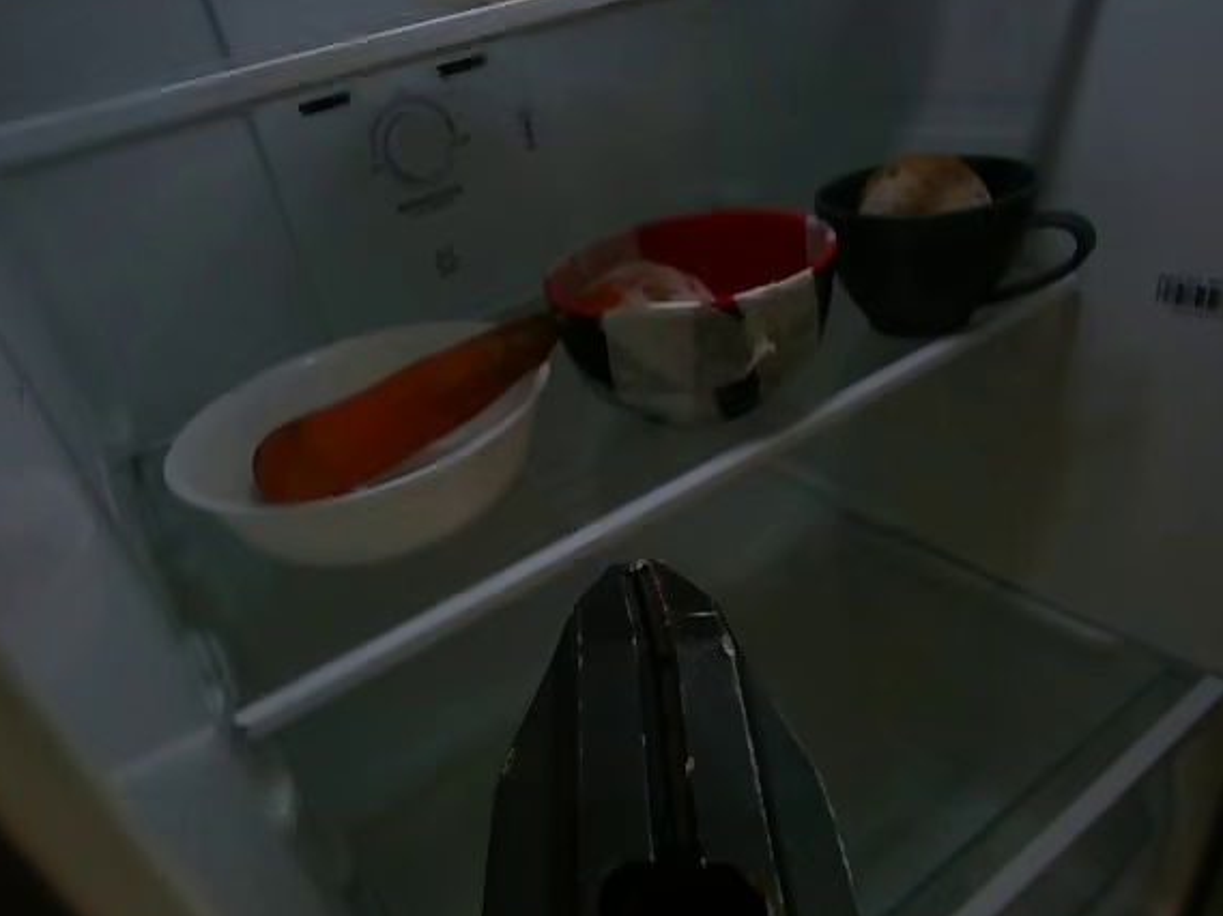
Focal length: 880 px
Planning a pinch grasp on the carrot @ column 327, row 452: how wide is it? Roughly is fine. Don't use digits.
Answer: Three centimetres
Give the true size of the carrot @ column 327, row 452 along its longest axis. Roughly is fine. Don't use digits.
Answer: Fourteen centimetres
